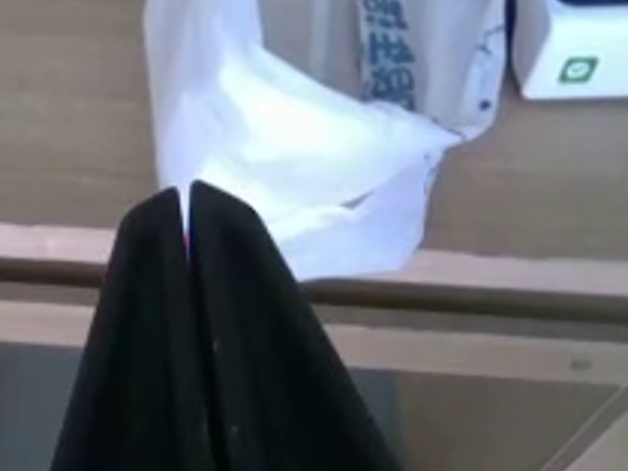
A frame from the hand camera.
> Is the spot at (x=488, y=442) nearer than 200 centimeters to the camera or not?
Yes
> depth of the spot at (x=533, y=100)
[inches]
23.0 inches
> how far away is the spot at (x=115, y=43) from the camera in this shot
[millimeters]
555 millimeters
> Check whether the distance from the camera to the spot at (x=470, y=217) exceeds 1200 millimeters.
No
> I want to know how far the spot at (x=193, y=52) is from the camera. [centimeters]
40.7 centimeters
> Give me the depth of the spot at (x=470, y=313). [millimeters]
623 millimeters
